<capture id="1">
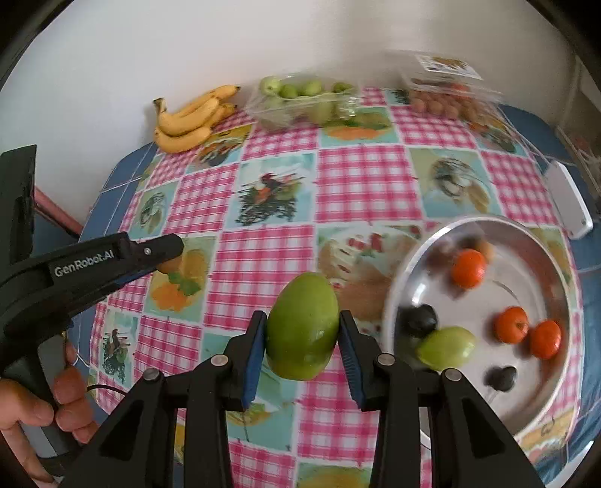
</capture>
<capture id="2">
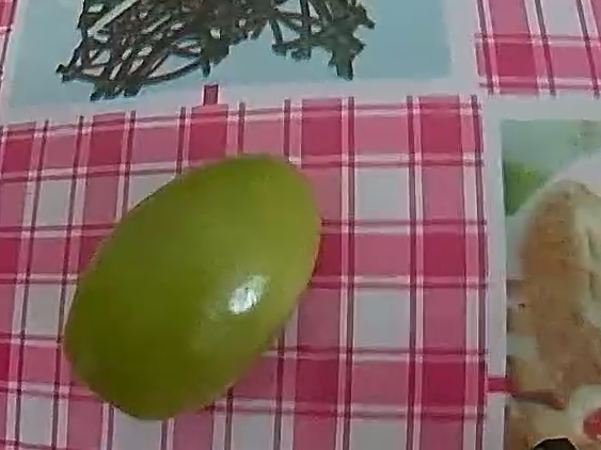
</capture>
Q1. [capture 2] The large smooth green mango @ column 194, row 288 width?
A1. roughly 3.5 cm

